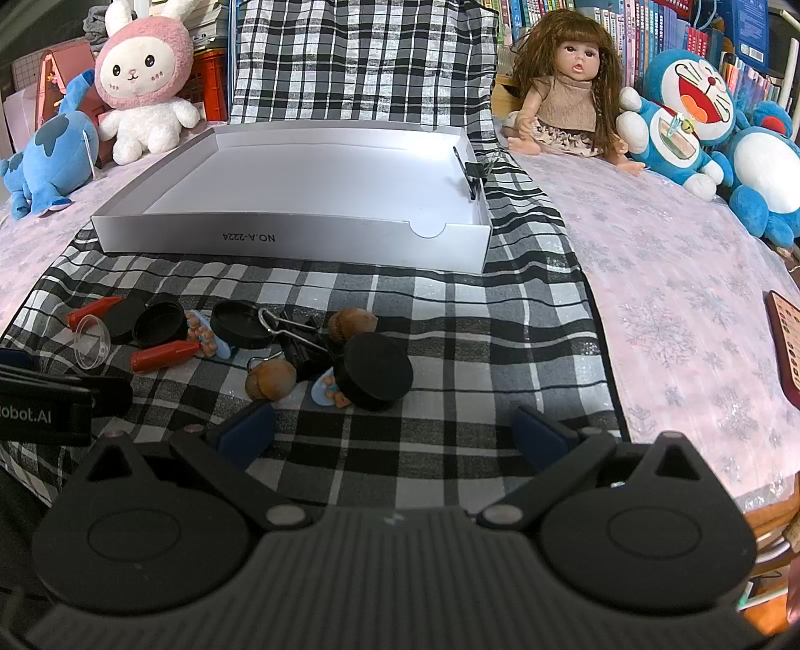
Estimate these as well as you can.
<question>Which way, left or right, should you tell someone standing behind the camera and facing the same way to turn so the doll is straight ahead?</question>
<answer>right</answer>
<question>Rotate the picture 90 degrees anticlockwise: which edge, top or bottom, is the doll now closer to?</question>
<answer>top</answer>
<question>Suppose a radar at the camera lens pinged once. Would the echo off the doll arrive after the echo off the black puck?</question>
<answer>yes</answer>
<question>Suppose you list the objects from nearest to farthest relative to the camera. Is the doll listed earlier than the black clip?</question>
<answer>no</answer>
